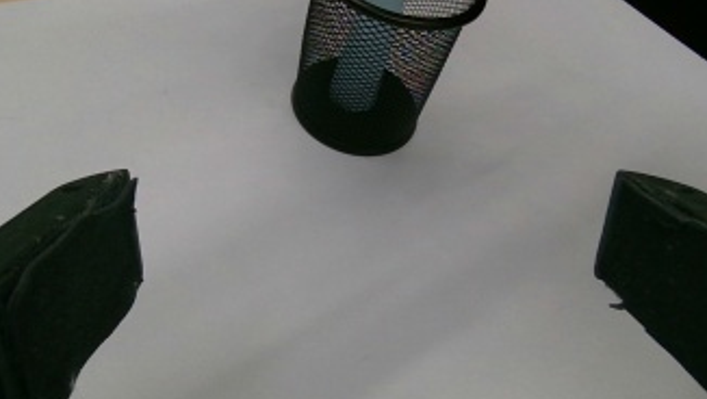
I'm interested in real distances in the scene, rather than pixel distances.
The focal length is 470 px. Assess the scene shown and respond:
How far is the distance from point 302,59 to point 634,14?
40.4 centimetres

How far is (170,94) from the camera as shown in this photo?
0.916ft

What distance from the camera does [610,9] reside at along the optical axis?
48.1cm

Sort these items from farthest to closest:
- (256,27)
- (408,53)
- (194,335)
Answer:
1. (256,27)
2. (408,53)
3. (194,335)

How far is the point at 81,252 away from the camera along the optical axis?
6.6 centimetres

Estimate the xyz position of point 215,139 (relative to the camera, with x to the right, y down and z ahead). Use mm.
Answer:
(-79, -34, 268)

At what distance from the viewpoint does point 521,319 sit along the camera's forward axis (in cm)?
25.1

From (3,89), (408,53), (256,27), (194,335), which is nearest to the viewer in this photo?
(194,335)

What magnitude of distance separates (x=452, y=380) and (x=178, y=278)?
136 millimetres

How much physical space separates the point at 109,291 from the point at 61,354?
0.041ft

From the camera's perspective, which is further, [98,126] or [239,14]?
[239,14]

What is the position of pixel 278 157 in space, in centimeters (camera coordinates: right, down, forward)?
(-4.4, -2.5, 27.2)

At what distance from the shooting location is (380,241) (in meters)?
0.26

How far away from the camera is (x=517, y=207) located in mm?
295

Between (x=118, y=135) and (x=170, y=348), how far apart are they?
124 mm

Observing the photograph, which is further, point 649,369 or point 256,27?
point 256,27

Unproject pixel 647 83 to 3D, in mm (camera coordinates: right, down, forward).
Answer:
(257, -102, 415)

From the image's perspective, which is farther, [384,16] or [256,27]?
[256,27]

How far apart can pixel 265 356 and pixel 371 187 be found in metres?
0.11

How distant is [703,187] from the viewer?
350mm

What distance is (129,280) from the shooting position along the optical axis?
0.261ft

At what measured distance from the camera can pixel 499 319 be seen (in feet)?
0.81

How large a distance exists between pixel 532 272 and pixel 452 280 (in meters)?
0.05
